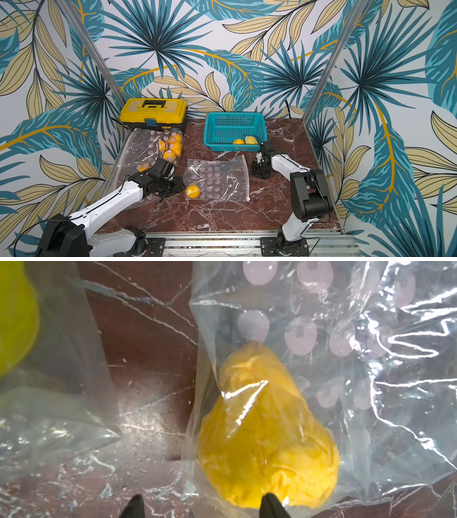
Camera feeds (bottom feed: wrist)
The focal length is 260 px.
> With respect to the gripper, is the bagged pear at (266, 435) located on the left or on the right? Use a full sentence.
To reach the bagged pear at (266, 435), the hand has to go right.
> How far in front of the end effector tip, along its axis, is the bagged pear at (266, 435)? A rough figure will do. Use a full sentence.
The remaining forward travel before the fingers are even with the bagged pear at (266, 435) is 3 centimeters.
